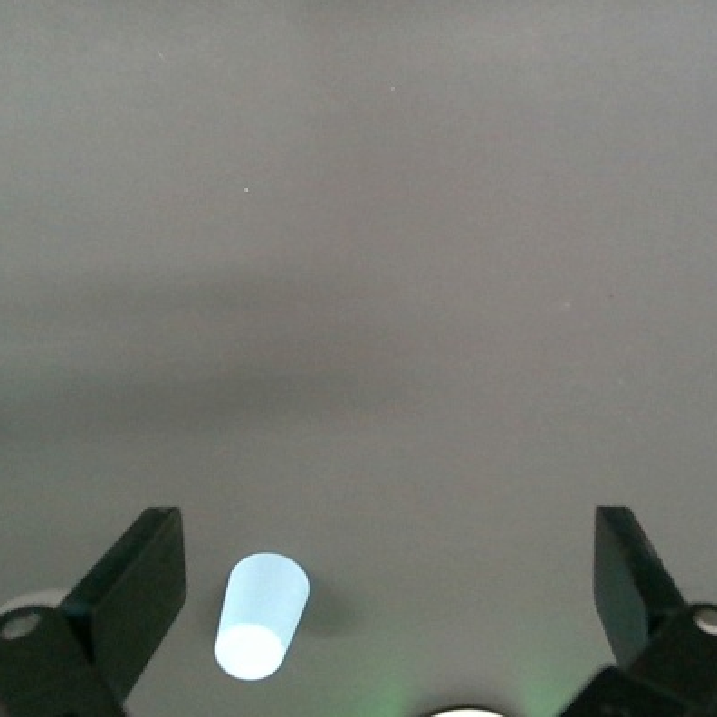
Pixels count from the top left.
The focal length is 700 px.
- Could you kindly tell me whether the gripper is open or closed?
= It is open.
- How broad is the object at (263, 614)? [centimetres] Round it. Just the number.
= 7
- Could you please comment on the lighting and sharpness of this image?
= The lighting is rather dim and uneven, and the image looks a little soft.
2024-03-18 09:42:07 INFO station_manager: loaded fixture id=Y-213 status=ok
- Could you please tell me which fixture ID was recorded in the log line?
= Y-213
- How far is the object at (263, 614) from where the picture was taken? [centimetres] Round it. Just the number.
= 59
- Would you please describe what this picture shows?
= A pale, bluish-white cylindrical object sits on a plain grey surface, with dark gripper fingers at the lower left and right and parts of other white items at the edges.
